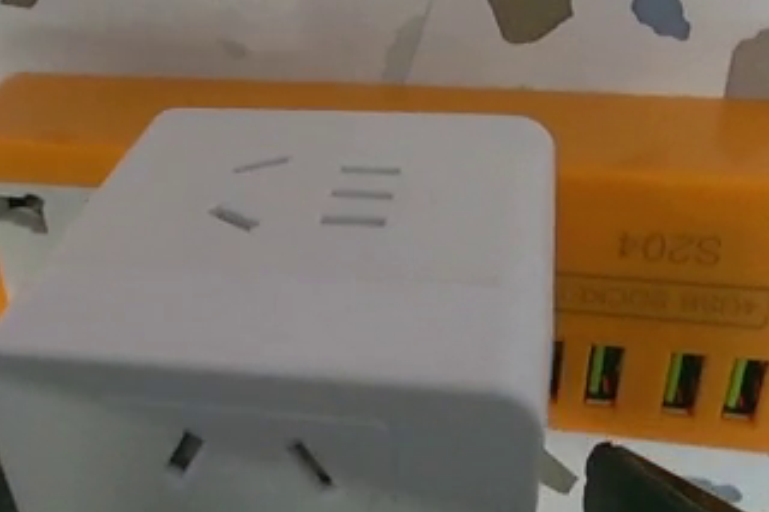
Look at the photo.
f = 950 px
Question: If a visual-servo error is the white plug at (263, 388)'s pixel position minus the orange power strip socket's, does the x part of that error point right or left?
A. right B. left
Answer: B

Question: Suppose a lens blur is added that grows stronger with distance from the camera. Which of the orange power strip socket or the white plug would be less blurred?
A. the orange power strip socket B. the white plug
Answer: B

Question: To approach the orange power strip socket from its side facing away from the gripper, should you come in from the left or right, in the camera's view?
A. right B. left
Answer: A

Question: Leaving out the nearer of the orange power strip socket and the white plug to the camera, is the orange power strip socket the one left?
A. no B. yes
Answer: B

Question: Splitting the image down the middle, would the right piece hold less or more of the white plug than the left piece?
A. less B. more
Answer: A

